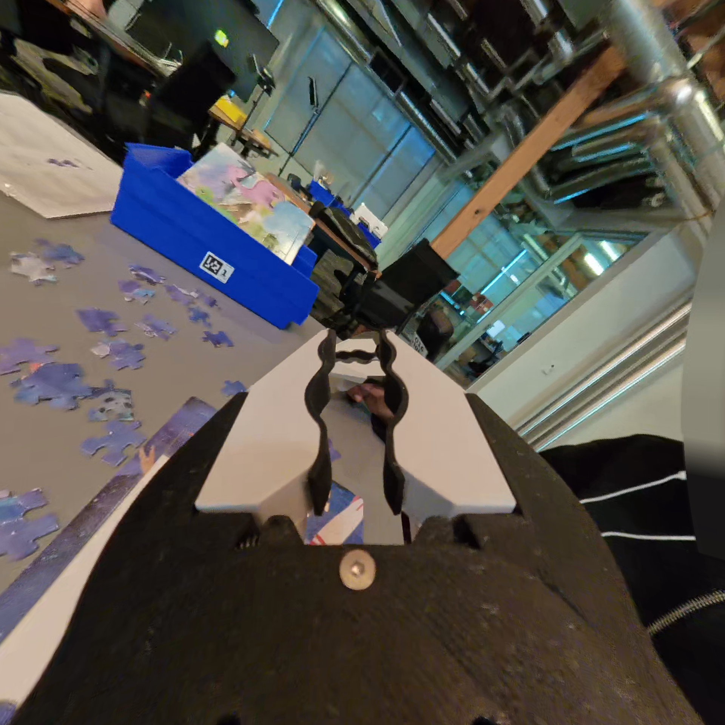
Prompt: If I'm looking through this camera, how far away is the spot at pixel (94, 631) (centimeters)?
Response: It's roughly 5 cm from the lens.

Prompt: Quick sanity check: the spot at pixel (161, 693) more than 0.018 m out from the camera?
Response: yes

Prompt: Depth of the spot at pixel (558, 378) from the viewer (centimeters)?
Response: I'd say 300 cm.

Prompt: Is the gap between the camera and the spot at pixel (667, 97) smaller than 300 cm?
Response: yes

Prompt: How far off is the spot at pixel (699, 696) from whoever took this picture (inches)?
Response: 7 in from the camera.

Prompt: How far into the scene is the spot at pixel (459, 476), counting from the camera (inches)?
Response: The depth is 3 in.

